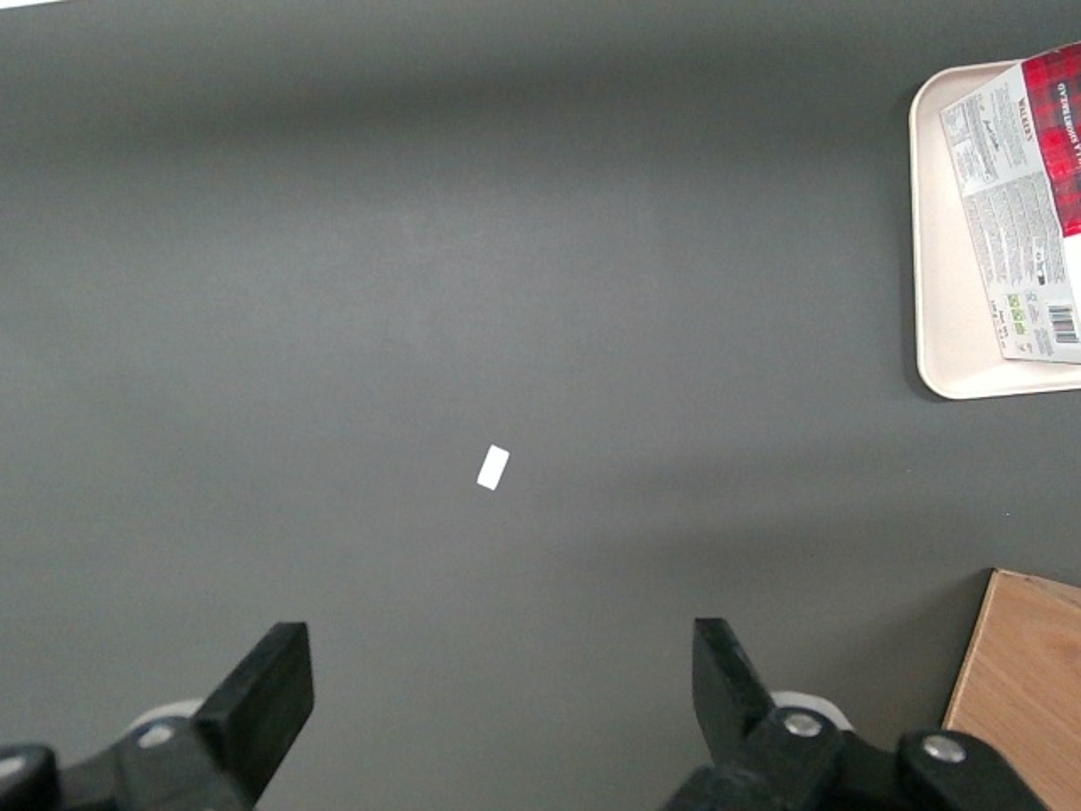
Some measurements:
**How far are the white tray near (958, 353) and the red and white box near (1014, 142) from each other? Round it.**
16 cm

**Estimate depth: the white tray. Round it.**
54 cm

